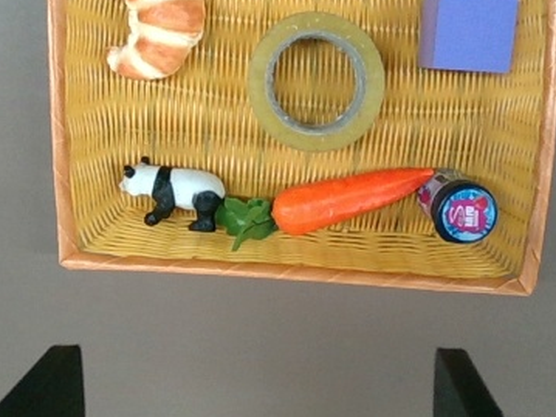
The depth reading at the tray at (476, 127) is 52.2 cm.
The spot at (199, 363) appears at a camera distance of 58.5 cm.
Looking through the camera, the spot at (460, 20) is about 44.3 cm away.
